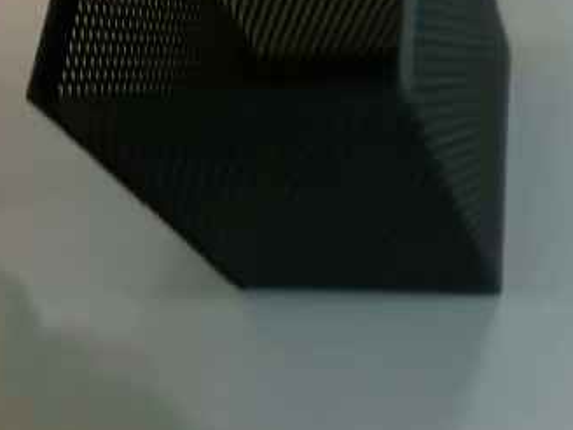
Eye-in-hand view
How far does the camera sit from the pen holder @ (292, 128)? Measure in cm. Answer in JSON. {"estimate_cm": 19.2}
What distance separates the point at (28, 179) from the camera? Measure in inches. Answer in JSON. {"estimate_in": 12.9}
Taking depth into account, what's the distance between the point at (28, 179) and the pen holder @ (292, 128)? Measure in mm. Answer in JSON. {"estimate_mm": 159}
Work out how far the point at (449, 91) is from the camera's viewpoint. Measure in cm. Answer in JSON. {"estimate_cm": 21.0}
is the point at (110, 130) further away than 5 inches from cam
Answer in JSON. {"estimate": true}
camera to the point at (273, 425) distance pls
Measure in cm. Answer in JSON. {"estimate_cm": 27.1}
